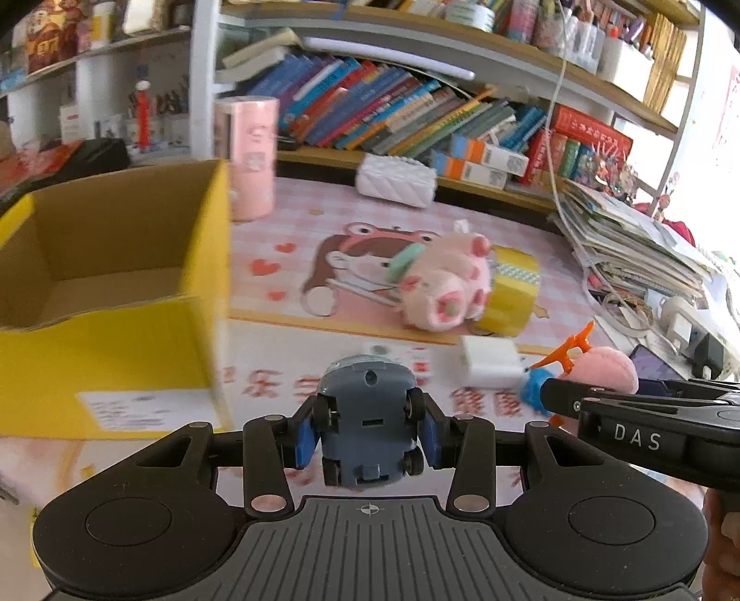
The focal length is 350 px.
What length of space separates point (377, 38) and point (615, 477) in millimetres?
728

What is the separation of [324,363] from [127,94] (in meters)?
0.973

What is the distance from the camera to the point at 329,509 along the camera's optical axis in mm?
58

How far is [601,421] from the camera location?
12.6 centimetres

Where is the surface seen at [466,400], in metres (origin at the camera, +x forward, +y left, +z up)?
(0.264, -0.075, -0.065)

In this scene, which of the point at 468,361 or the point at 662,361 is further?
the point at 662,361

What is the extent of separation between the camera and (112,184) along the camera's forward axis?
9.77 inches

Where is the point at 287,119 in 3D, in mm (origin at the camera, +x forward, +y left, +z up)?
(569, 163, 383)

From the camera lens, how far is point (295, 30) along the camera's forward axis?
48.8cm

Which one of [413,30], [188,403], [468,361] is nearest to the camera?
[188,403]

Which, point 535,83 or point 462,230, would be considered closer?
point 462,230

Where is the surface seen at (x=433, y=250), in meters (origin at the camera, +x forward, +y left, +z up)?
(0.311, -0.056, 0.063)

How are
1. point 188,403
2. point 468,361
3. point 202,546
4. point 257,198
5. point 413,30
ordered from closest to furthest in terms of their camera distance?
point 202,546
point 188,403
point 468,361
point 257,198
point 413,30

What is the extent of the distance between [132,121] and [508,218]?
93.0 centimetres

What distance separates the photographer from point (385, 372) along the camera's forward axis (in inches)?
4.89

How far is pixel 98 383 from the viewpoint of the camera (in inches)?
5.63

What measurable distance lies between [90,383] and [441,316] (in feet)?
0.859

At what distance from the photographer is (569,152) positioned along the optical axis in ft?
2.007

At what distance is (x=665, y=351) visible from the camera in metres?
0.344

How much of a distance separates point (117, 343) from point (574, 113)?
2.607 feet

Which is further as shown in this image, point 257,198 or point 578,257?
point 578,257

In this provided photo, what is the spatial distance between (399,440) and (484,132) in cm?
62.9

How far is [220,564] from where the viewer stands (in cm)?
4.1
